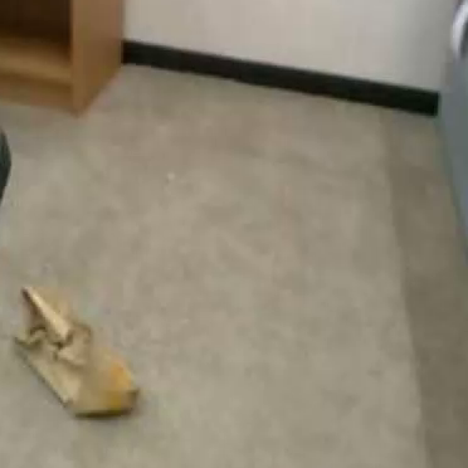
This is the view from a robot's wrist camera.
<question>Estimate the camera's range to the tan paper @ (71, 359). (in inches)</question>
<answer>28in</answer>
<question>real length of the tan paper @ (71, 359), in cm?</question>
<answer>16cm</answer>
